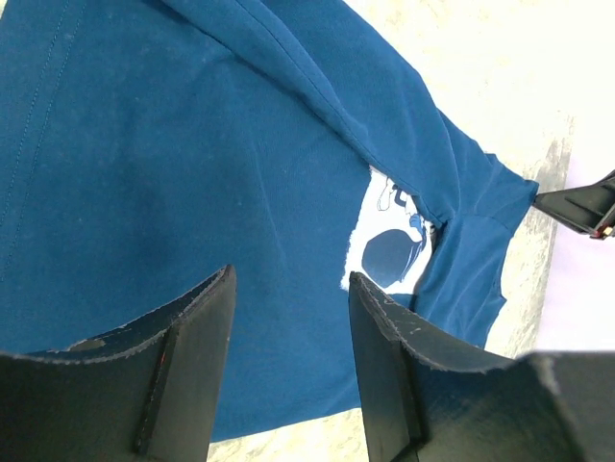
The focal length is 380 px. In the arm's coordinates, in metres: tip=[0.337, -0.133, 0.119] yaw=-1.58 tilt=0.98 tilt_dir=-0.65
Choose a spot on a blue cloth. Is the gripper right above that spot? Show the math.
Blue cloth: pixel (184, 139)
Spot straight below the gripper: (184, 242)
Error right in the picture ~ 0.001 m
Error up in the picture ~ 0.060 m
Picture right, in the arm's axes = (cos(yaw), sin(yaw)) = (cos(-1.58), sin(-1.58)) = (-0.009, -1.000)
Picture up, in the arm's axes = (-sin(yaw), cos(yaw)) = (1.000, -0.009)
Move = error right * picture right + error up * picture up = 0.001 * (-0.009, -1.000) + 0.060 * (1.000, -0.009) = (0.060, -0.002) m
Target = tip + move = (0.337, -0.133) + (0.060, -0.002) = (0.397, -0.135) m
Distance to move = sqrt(0.060**2 + (-0.002)**2) = 0.060 m
Lined up (within 0.02 m)? 0.060 >= 0.02, so no
